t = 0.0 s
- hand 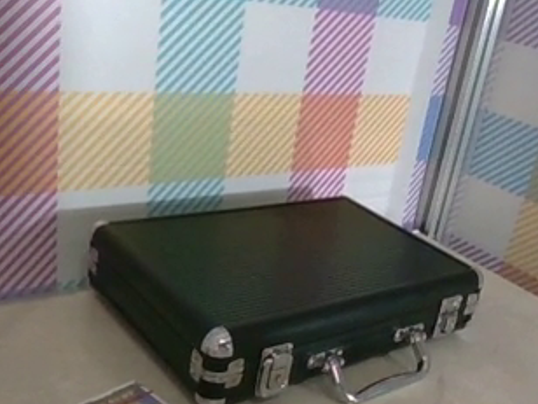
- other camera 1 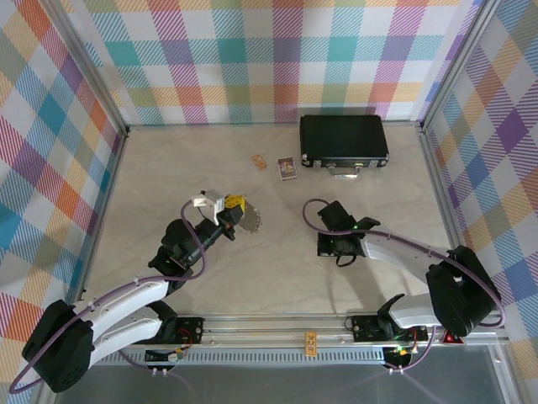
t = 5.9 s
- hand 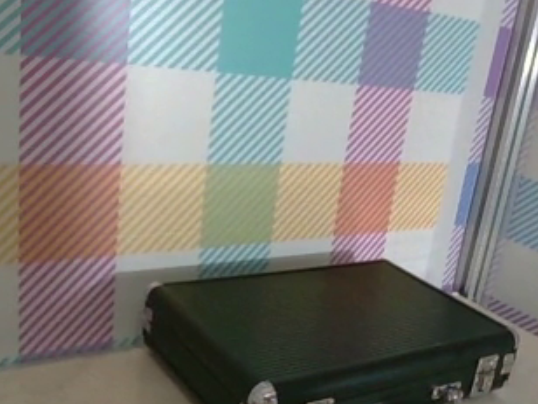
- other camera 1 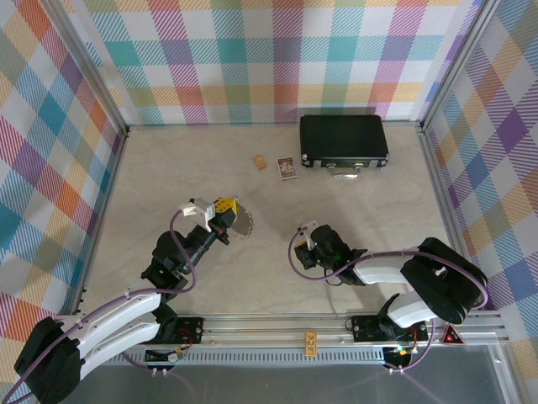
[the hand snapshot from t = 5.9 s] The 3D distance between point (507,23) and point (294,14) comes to 33 cm.
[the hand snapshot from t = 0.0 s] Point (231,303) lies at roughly 49 cm from the camera.
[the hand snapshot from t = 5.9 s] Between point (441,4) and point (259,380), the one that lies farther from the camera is point (441,4).
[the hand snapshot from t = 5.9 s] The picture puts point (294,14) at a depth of 69 cm.
